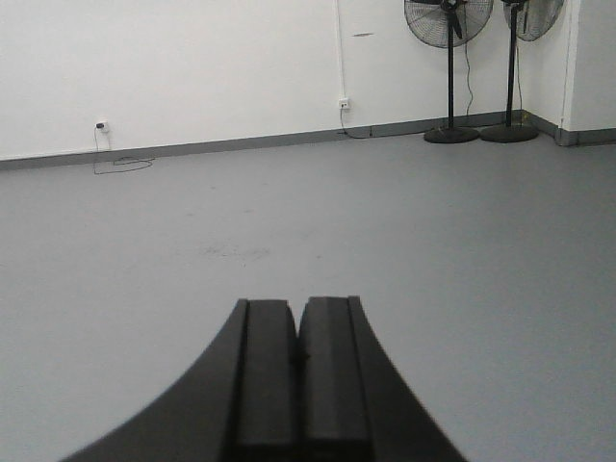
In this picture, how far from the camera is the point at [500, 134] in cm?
~340 centimetres
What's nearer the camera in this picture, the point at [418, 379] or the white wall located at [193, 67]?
The point at [418, 379]
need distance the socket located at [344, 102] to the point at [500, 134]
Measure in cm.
~118 centimetres
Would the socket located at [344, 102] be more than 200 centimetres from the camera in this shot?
Yes
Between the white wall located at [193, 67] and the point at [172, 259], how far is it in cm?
~210 centimetres
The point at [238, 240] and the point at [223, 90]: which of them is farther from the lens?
The point at [223, 90]
